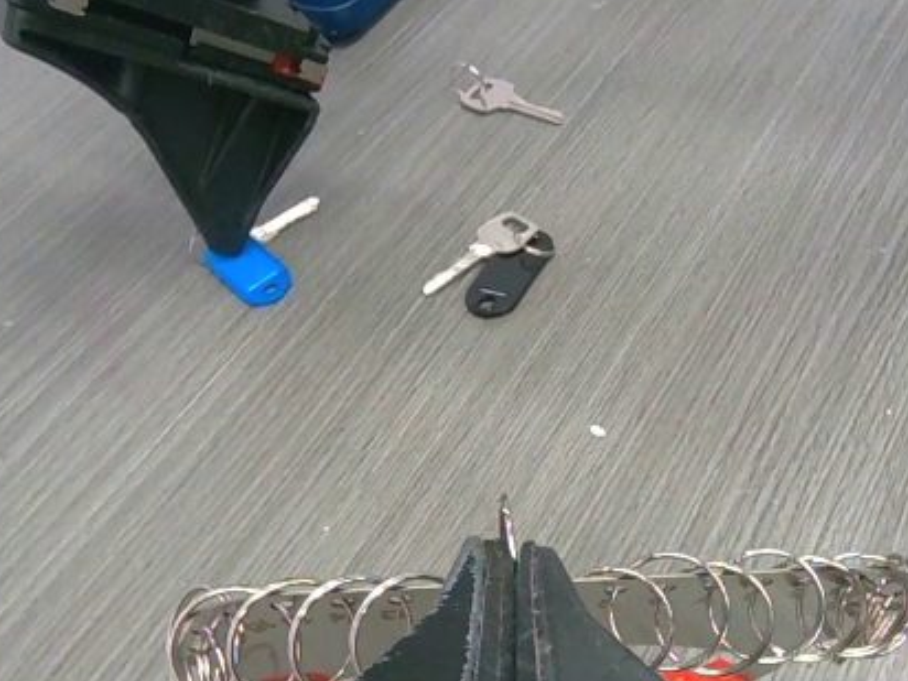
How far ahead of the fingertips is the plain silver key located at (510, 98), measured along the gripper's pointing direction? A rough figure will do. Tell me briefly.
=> 30 cm forward.
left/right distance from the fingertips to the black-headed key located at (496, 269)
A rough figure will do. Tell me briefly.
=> 1 cm left, approximately.
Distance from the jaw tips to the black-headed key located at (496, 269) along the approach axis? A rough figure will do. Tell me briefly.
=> It's 19 cm.
